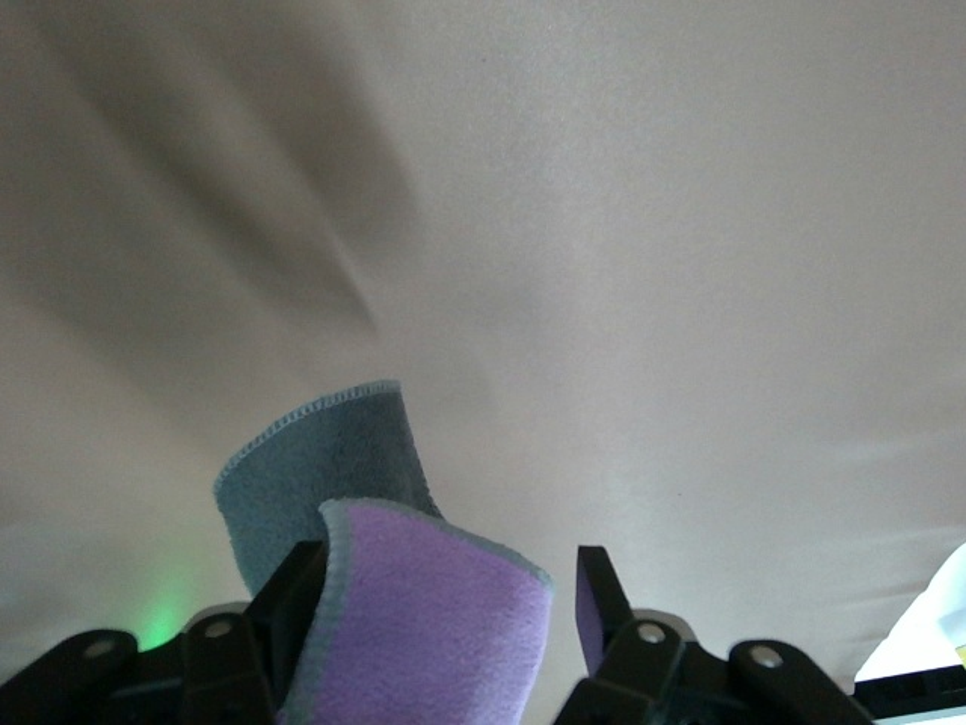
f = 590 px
Seen from the wrist camera, the towel at column 427, row 633 is offset from the fingertips by 0.004 meters to the left.
The towel at column 427, row 633 is at a depth of 0.137 meters.
